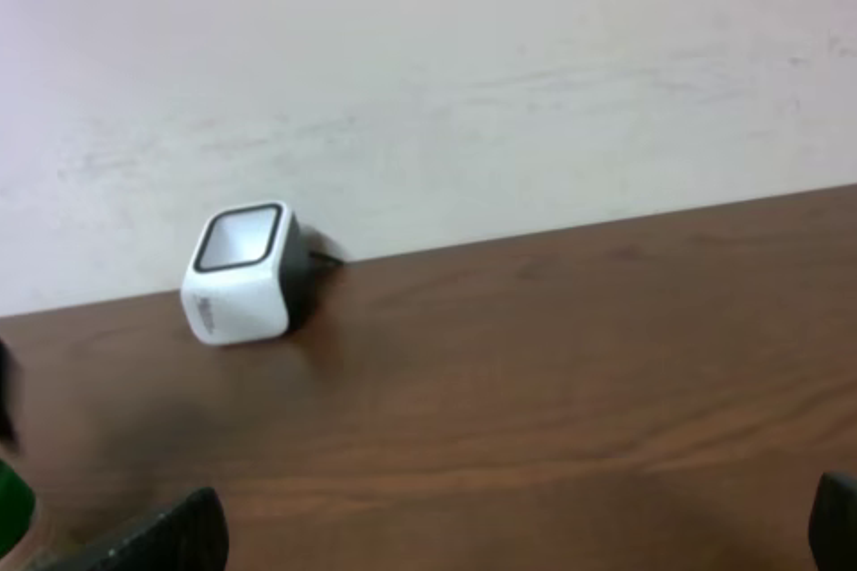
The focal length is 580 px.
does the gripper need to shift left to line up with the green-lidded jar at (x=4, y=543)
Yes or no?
yes
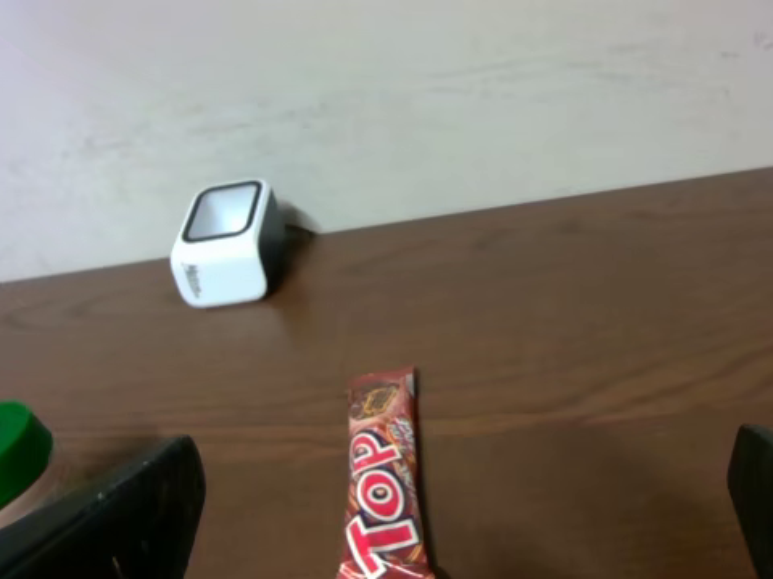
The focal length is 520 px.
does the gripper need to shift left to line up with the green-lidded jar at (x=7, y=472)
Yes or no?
yes
